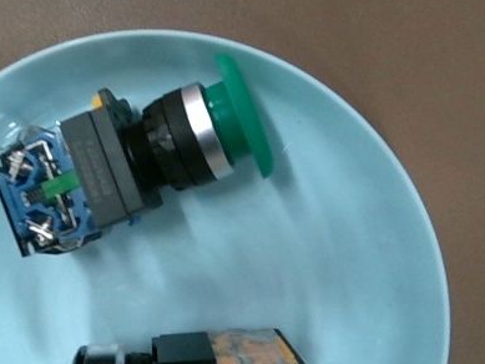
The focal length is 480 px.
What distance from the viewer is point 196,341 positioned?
15.0cm

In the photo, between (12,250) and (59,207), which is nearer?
(59,207)

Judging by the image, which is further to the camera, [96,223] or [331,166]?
[331,166]

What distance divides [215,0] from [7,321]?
13.3 cm

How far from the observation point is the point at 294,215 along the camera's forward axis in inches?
6.46

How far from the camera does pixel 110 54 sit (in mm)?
148

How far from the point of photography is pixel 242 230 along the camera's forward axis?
16.4 centimetres

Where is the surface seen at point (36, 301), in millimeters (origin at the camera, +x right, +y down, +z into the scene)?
(-73, 42, 163)

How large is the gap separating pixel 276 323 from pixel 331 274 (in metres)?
0.025

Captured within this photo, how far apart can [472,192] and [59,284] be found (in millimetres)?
144

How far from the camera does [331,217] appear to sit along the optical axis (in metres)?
0.164

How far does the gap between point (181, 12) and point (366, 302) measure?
115 millimetres

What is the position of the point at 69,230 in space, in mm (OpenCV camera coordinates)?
(-50, 14, 135)

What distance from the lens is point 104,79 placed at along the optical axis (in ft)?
0.507

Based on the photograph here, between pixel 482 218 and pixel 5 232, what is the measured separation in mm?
163

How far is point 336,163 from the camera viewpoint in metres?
0.160

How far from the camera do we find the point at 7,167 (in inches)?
5.31

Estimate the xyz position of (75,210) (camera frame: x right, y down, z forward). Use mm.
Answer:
(-48, 8, 135)

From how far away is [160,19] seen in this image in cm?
16.3

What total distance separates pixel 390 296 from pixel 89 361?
0.322 ft
